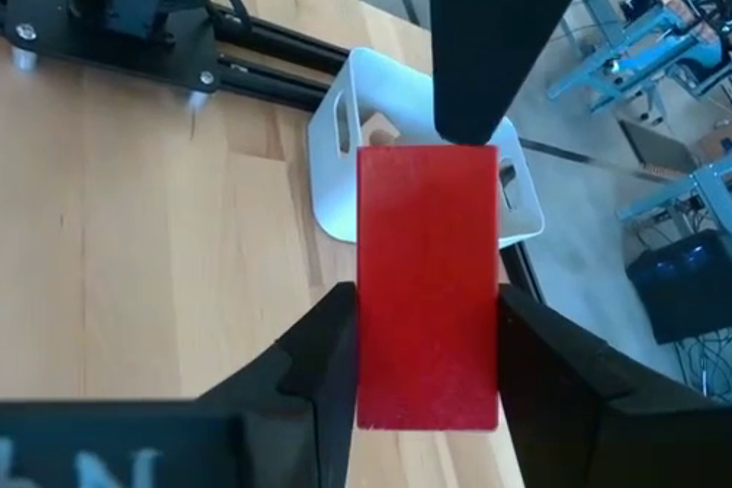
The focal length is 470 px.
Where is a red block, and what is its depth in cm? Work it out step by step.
Position in the image: (426, 186)
Edges: (427, 147), (427, 429)
Span in pixels = 429 - 147 = 282 px
Physical span ≈ 6.0 cm
Depth = focal length * physical span / span in pixels = 470 * 6.0 / 282 = 10.0 cm
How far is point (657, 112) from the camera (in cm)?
420.8
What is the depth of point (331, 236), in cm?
37.1
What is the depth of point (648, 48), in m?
3.074
